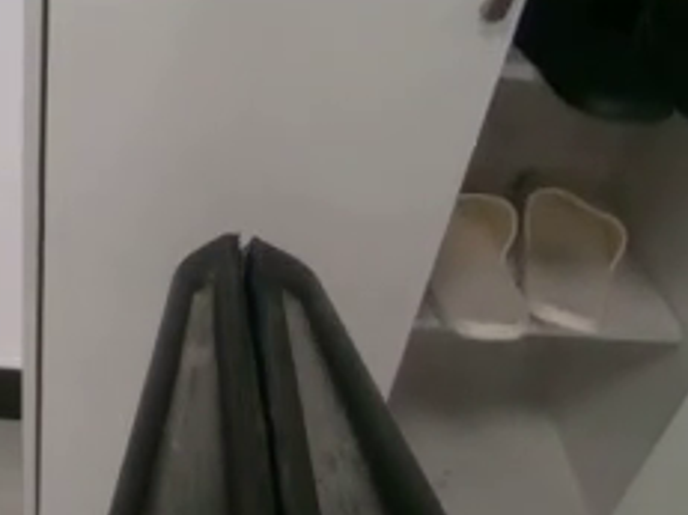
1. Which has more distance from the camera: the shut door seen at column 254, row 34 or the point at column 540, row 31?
The point at column 540, row 31 lies farther out.
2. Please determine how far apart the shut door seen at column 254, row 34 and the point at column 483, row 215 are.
Around 354 mm.
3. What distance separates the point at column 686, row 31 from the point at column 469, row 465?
424 mm
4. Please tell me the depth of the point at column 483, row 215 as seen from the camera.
Maybe 796 mm.
